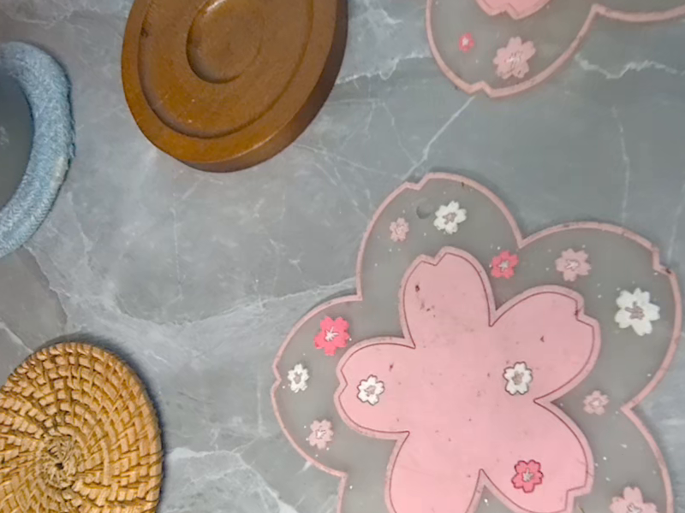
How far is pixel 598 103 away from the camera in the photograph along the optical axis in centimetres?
20.8

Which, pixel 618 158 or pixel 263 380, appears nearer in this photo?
pixel 618 158

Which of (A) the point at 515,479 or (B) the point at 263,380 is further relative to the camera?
(B) the point at 263,380

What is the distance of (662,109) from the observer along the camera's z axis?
0.20 metres

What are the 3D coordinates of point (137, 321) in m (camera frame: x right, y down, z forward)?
(-0.092, 0.030, 0.277)

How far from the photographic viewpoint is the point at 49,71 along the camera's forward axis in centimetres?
32.4

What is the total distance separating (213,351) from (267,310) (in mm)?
30

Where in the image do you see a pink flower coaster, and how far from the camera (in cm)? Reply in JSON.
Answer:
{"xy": [545, 15], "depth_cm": 22.1}

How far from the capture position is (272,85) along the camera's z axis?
258mm

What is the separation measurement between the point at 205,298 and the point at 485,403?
13.1 centimetres

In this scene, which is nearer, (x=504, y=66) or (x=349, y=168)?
(x=504, y=66)

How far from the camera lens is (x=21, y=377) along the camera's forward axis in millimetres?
292

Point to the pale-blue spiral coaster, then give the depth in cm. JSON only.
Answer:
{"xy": [48, 132], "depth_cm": 31.5}

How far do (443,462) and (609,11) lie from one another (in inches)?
6.48

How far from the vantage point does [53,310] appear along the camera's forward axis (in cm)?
30.0

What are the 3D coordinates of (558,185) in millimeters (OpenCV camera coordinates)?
(80, -24, 207)

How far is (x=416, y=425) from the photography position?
20.9cm

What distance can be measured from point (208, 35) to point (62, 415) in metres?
0.17

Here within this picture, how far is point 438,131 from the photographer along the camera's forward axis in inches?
9.15
